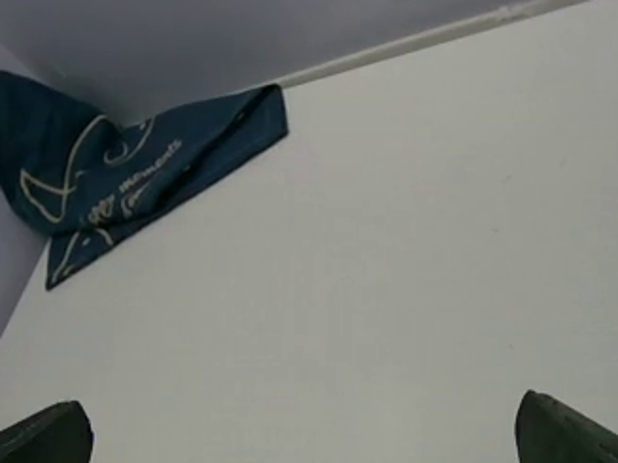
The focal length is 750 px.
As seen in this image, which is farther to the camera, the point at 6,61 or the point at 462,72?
the point at 6,61

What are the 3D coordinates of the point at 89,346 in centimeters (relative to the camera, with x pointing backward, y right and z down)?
(-79.4, -23.4, 12.4)

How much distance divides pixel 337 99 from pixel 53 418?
0.703 m

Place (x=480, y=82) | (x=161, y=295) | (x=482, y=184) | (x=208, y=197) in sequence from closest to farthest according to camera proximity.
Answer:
(x=482, y=184) → (x=480, y=82) → (x=161, y=295) → (x=208, y=197)

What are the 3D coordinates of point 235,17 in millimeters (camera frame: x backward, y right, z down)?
(-860, -81, -235)

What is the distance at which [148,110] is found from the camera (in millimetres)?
1056

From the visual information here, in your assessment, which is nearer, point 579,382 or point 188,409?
point 579,382

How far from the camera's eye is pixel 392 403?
1.738ft

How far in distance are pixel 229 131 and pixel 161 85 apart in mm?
181

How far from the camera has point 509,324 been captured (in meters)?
0.513

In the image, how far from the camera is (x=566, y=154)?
57.9cm

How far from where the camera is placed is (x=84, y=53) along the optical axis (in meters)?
0.990

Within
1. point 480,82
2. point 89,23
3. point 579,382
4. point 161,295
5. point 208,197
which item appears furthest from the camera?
point 89,23

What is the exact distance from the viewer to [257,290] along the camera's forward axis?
0.691 metres

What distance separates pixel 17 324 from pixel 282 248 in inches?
15.85

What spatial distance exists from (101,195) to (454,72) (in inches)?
17.83

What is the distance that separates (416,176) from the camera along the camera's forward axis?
661 mm

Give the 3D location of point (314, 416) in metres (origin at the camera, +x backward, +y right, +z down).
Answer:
(-0.563, 0.004, 0.142)

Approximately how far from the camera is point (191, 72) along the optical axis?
95.9 cm

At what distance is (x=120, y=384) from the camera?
0.726 m

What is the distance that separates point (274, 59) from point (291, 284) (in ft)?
1.102

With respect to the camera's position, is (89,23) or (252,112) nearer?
(252,112)

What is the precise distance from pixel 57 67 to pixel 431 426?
2.485ft
